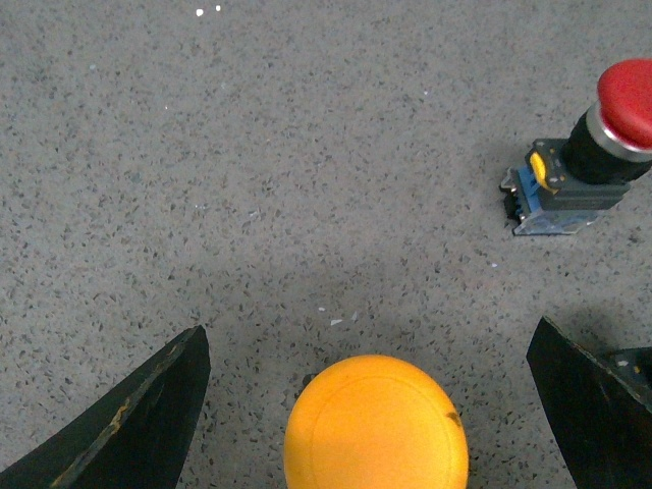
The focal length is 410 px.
1. Would pulling the red-capped switch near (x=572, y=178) to the left bring it closer to the centre of the photo?
yes
2. From the camera's view, which way should the gripper move to reach the red-capped switch: right or left?
right
3. If a scanner read this picture from top to bottom, which of the red cap near (x=626, y=84) or the yellow cap near (x=374, y=425) would get scanned last?
the yellow cap
4. If two balls were rolled at equal speed straight from the camera, one to the yellow cap near (x=374, y=425) and one to the red cap near (x=626, y=84), which object would be hit first, the red cap near (x=626, y=84) or the yellow cap near (x=374, y=425)?
the yellow cap
5. A horizontal line sweeps up the photo from the bottom edge. Which of the red cap near (x=626, y=84) or the red-capped switch does it touch first?
the red-capped switch
6. To drag the red cap near (x=626, y=84) away from the yellow cap near (x=374, y=425), should I pull it rightward in the picture?
yes
